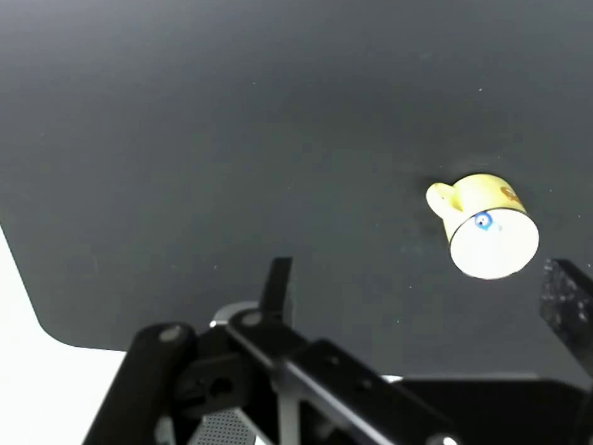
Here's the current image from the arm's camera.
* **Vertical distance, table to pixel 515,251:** 10.0 cm
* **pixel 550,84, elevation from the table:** 0.0 cm
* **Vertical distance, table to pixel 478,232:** 9.6 cm
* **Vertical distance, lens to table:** 48.2 cm
